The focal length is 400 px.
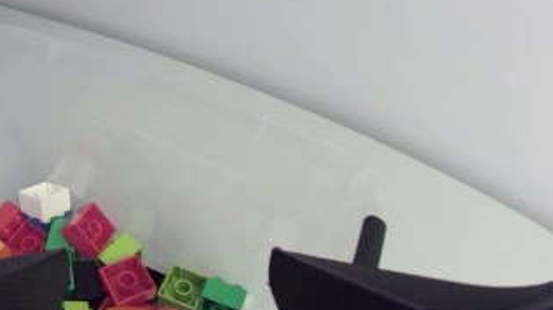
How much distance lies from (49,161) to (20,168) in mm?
38

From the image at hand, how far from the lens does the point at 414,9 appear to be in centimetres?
39.1

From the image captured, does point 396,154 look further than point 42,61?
Yes

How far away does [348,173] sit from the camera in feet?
0.65

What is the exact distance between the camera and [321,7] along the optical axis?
42.6cm

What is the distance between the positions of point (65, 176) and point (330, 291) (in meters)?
0.26

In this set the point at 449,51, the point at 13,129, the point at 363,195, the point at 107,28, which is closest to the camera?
the point at 363,195

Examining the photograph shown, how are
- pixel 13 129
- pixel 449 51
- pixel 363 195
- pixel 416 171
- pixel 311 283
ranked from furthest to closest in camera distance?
pixel 416 171, pixel 449 51, pixel 13 129, pixel 363 195, pixel 311 283

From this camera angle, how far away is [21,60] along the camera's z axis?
22.4cm

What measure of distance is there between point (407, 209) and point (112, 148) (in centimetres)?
32.4

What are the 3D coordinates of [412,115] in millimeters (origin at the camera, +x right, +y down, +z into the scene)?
(172, -47, 475)

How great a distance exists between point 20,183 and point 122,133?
5.49 inches

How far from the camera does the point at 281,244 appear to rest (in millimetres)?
245

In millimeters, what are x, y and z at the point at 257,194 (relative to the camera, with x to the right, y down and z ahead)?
(-11, 23, 229)

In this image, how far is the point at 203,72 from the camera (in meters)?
0.52

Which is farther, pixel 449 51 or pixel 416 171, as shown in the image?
pixel 416 171

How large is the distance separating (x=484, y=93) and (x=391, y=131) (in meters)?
0.13

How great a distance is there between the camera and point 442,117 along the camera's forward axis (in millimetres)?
461

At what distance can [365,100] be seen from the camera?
1.592ft

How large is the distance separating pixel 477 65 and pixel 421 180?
0.15 meters

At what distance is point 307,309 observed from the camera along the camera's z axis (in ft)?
0.31

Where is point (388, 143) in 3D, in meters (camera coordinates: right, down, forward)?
(0.149, -0.015, 0.513)

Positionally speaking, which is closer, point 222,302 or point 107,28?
point 222,302
